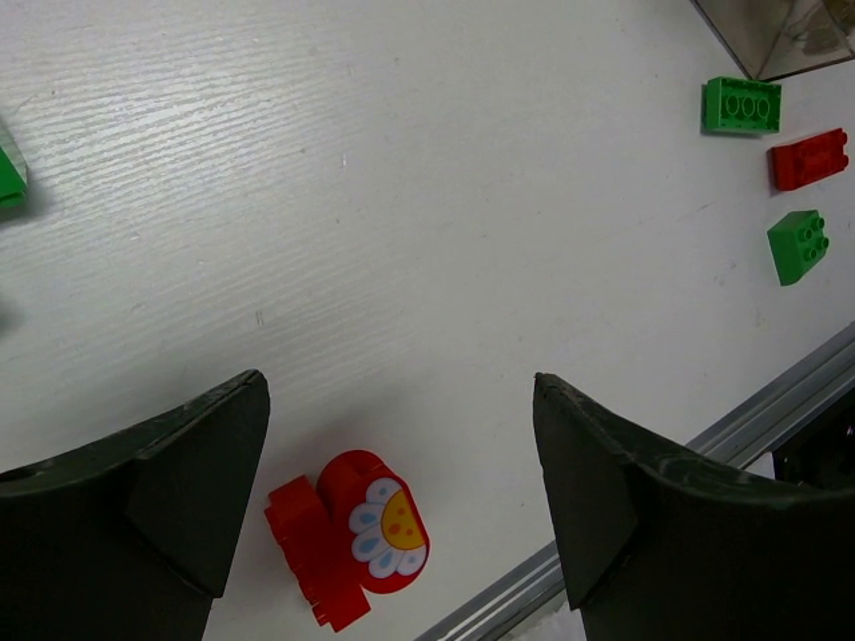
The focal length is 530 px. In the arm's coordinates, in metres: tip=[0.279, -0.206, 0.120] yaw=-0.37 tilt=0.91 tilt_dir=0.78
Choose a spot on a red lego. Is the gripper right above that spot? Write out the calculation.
Red lego: at (815, 159)
Spot straight below the gripper: (301, 344)
Offset right in the picture ≈ 0.362 m
Offset up in the picture ≈ 0.115 m
Picture right, in the arm's axes = (cos(yaw), sin(yaw)) = (cos(-0.37), sin(-0.37)) = (0.932, -0.362)
Picture up, in the arm's axes = (-sin(yaw), cos(yaw)) = (0.362, 0.932)
Move = offset right × picture right + offset up × picture up = 0.362 × (0.932, -0.362) + 0.115 × (0.362, 0.932) = (0.379, -0.024) m
New position = tip + move = (0.279, -0.206) + (0.379, -0.024) = (0.658, -0.230) m
Distance to move = √(0.379² + (-0.024)²) = 0.380 m
Lined up (within 0.02 m)? 0.380 ≥ 0.02, so no
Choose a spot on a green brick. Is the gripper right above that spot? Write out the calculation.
Green brick: at (738, 106)
Spot straight below the gripper: (301, 344)
Offset right in the picture ≈ 0.283 m
Offset up in the picture ≈ 0.143 m
Picture right, in the arm's axes = (cos(yaw), sin(yaw)) = (cos(-0.37), sin(-0.37)) = (0.932, -0.362)
Picture up, in the arm's axes = (-sin(yaw), cos(yaw)) = (0.362, 0.932)
Move = offset right × picture right + offset up × picture up = 0.283 × (0.932, -0.362) + 0.143 × (0.362, 0.932) = (0.316, 0.031) m
New position = tip + move = (0.279, -0.206) + (0.316, 0.031) = (0.595, -0.175) m
Distance to move = √(0.316² + 0.031²) = 0.318 m
Lined up (within 0.02 m)? 0.318 ≥ 0.02, so no
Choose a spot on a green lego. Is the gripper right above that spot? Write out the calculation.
Green lego: at (796, 239)
Spot straight below the gripper: (301, 344)
Offset right in the picture ≈ 0.352 m
Offset up in the picture ≈ 0.058 m
Picture right, in the arm's axes = (cos(yaw), sin(yaw)) = (cos(-0.37), sin(-0.37)) = (0.932, -0.362)
Picture up, in the arm's axes = (-sin(yaw), cos(yaw)) = (0.362, 0.932)
Move = offset right × picture right + offset up × picture up = 0.352 × (0.932, -0.362) + 0.058 × (0.362, 0.932) = (0.349, -0.073) m
New position = tip + move = (0.279, -0.206) + (0.349, -0.073) = (0.628, -0.279) m
Distance to move = √(0.349² + (-0.073)²) = 0.357 m
Lined up (within 0.02 m)? 0.357 ≥ 0.02, so no
